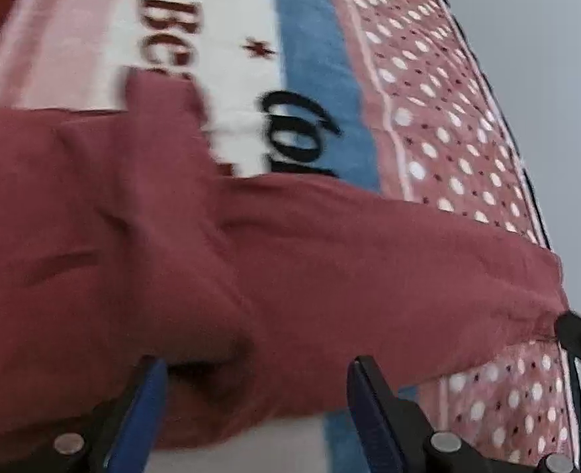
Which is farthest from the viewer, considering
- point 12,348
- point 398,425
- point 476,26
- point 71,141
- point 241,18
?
point 476,26

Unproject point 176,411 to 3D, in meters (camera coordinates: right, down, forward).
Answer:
(-0.053, 0.082, 0.173)

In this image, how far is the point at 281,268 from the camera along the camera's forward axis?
23.0 cm

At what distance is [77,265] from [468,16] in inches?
90.82

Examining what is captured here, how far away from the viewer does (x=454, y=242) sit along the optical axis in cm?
31.7

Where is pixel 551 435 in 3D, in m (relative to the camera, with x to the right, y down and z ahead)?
(0.297, 0.213, 0.343)

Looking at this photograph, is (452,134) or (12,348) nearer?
(12,348)

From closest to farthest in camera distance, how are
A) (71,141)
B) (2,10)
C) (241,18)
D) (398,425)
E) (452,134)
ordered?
(398,425)
(71,141)
(2,10)
(241,18)
(452,134)

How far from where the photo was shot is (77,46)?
223 mm

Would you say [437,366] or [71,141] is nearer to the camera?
[71,141]

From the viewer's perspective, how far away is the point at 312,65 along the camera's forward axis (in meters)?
0.332

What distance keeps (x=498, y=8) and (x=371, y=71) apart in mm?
1900

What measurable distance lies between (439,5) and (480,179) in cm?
39.1

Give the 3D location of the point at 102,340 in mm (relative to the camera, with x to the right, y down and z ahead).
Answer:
(-80, 44, 157)

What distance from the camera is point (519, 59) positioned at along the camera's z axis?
1.595m

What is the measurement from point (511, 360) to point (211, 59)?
378 mm

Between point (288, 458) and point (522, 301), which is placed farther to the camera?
point (522, 301)

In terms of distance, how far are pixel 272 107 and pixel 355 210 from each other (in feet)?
0.326

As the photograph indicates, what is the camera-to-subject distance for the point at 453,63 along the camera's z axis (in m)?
0.502

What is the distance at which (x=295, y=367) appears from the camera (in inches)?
8.43

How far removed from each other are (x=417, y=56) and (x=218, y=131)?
32.0 centimetres

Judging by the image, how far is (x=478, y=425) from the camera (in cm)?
28.9

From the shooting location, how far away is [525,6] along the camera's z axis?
4.943 ft
